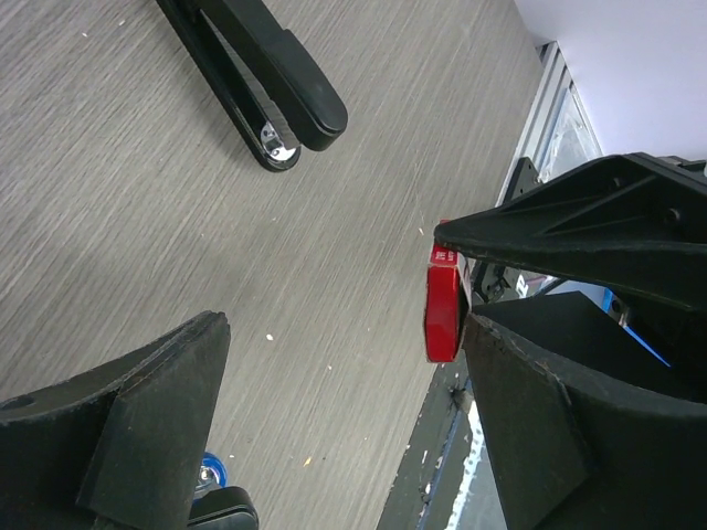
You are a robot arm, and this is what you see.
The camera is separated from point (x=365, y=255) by 0.364 metres.
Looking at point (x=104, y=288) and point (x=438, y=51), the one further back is point (x=438, y=51).
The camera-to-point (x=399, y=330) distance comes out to 0.394 metres.
